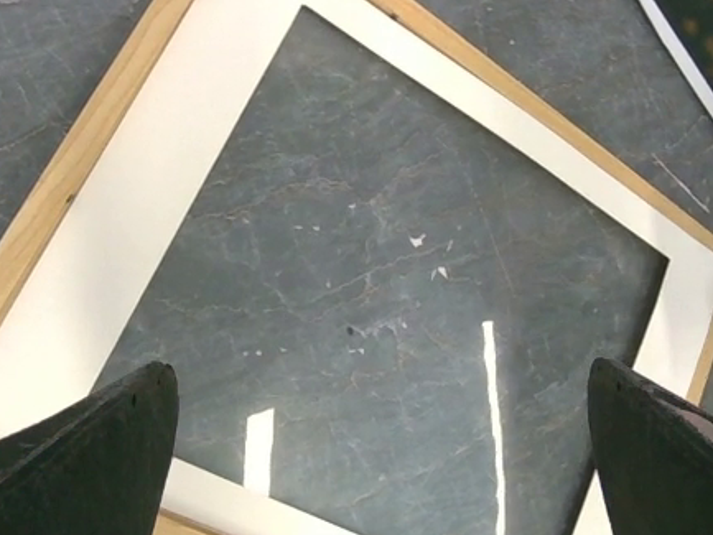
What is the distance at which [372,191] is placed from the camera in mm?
424

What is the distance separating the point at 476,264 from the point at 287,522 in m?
0.191

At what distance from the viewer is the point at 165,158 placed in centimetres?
37.7

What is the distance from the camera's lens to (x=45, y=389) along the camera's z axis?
1.132ft

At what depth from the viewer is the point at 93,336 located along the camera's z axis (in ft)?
1.169

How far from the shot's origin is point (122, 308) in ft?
1.192

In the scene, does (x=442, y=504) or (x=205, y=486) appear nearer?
(x=205, y=486)

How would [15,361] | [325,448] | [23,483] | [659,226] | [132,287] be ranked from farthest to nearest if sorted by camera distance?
1. [659,226]
2. [325,448]
3. [132,287]
4. [15,361]
5. [23,483]

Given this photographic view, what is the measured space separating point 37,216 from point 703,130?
46.8 centimetres

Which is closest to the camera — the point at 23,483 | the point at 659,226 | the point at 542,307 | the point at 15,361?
the point at 23,483

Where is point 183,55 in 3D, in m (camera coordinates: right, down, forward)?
(-0.091, -0.112, 0.385)

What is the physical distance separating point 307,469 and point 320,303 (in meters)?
0.093

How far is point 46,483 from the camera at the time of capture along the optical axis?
3.66 inches

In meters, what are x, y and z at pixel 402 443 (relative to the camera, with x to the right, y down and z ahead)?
(0.028, 0.104, 0.417)

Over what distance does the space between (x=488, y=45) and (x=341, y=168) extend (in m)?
0.138

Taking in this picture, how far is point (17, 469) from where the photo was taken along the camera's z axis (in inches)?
3.56

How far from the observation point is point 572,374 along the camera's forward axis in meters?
0.469

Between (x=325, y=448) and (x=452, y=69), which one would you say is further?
(x=452, y=69)

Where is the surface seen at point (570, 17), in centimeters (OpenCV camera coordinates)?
(15.0, -17.5, 49.5)

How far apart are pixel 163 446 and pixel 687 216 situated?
0.463 m

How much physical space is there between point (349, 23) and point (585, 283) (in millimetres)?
229

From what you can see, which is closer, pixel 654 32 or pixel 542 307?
pixel 542 307

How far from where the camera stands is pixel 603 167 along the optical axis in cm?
49.2
